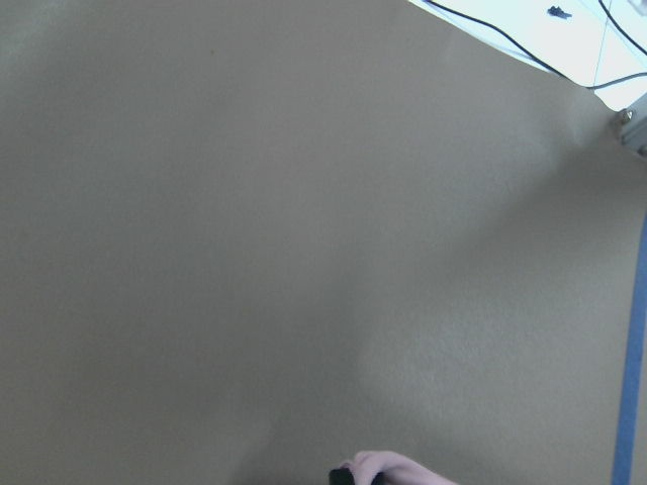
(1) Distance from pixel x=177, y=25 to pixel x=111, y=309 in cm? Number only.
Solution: 16.3
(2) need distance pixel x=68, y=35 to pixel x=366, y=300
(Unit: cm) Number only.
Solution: 20.5
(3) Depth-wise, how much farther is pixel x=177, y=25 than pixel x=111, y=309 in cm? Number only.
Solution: 6.4
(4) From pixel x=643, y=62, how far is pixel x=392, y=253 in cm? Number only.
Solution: 49.4
